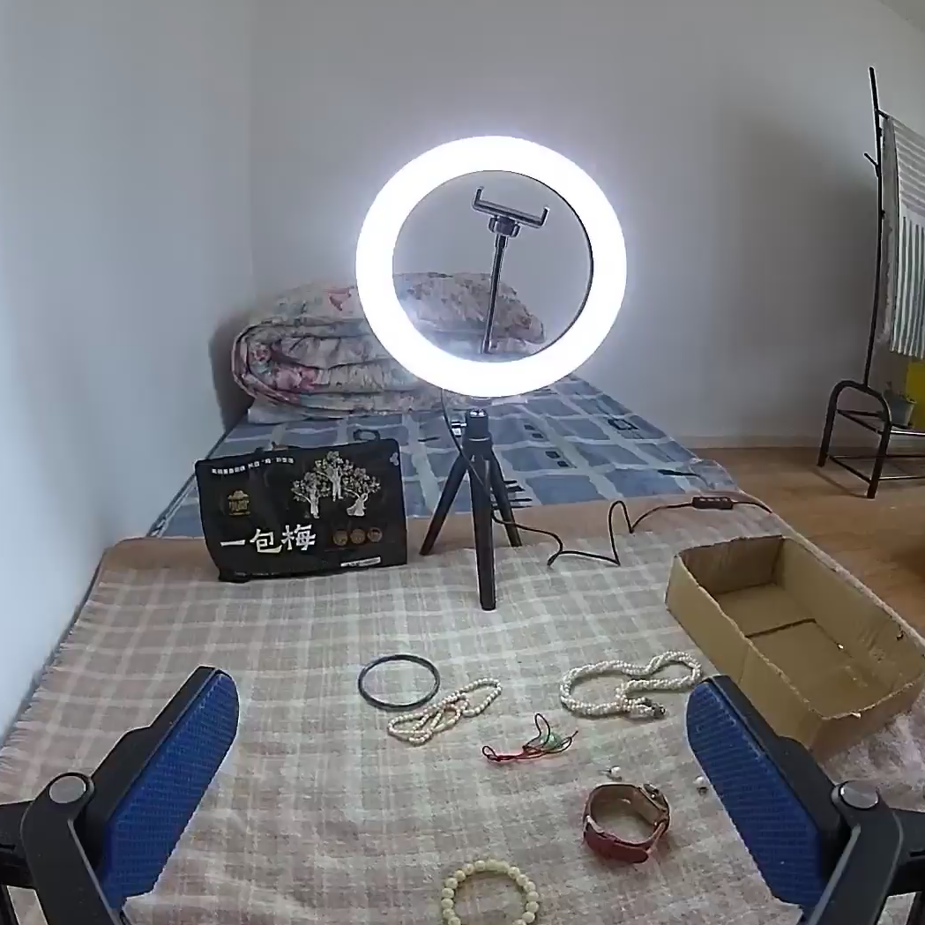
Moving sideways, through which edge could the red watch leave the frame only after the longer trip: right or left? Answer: left
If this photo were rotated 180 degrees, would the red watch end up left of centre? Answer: yes
